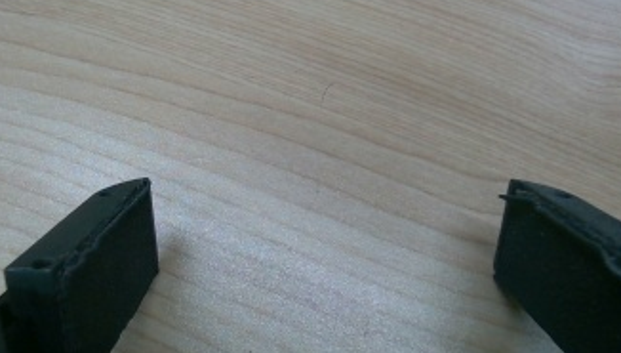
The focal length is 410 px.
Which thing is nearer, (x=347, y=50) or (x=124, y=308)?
(x=124, y=308)

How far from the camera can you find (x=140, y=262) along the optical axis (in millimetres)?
82

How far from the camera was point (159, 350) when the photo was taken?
0.305ft

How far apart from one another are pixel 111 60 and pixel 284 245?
3.33 inches

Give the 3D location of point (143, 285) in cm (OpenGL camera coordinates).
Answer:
(-3.7, -2.4, -8.9)

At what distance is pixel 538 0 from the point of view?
15.0 cm

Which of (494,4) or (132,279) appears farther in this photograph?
(494,4)

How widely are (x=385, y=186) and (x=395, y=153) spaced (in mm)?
11

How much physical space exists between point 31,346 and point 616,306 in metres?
0.086

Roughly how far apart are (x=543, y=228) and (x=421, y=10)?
9.7 centimetres

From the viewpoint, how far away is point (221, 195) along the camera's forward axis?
0.111m

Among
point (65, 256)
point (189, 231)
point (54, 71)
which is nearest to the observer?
point (65, 256)

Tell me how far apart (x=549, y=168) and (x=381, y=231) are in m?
0.052

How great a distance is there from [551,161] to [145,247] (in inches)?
4.34

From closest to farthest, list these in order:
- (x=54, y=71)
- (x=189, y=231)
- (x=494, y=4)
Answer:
(x=189, y=231), (x=54, y=71), (x=494, y=4)

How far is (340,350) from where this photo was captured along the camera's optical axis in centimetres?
9.5

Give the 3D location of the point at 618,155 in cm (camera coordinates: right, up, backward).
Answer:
(8.8, 0.6, -12.2)

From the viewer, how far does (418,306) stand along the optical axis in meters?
0.100

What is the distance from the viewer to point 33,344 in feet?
0.191

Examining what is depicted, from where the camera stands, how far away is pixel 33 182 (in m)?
0.110

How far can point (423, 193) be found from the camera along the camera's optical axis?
114mm

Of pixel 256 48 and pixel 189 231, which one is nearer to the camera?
pixel 189 231

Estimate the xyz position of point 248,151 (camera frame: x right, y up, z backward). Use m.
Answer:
(-0.018, 0.007, -0.117)
